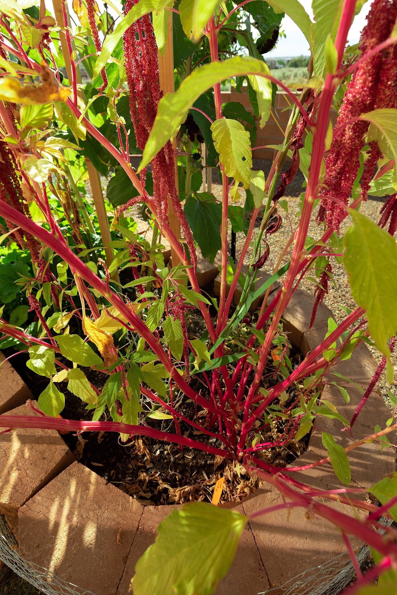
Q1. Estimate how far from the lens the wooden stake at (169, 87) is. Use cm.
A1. 90.3 centimetres

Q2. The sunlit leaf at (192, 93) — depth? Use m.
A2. 0.419 metres

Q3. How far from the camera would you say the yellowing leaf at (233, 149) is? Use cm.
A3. 66.8 centimetres

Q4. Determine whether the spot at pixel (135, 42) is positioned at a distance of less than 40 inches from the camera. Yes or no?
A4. yes

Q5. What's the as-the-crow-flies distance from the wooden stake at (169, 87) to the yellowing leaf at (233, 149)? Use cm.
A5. 34.1 centimetres

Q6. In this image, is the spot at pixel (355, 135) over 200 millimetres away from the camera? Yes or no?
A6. yes

